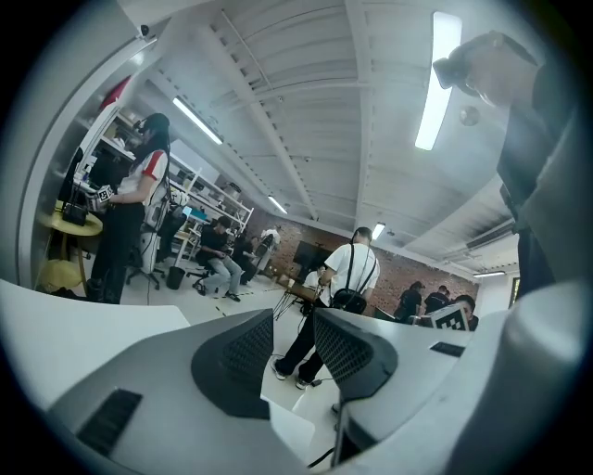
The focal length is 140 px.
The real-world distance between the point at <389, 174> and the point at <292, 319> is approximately 3.04 m.
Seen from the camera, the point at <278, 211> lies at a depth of 5.41 m.
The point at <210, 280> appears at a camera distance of 1.96 m.
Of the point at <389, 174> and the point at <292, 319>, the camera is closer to the point at <389, 174>.
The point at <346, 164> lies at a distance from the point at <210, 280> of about 2.93 m.
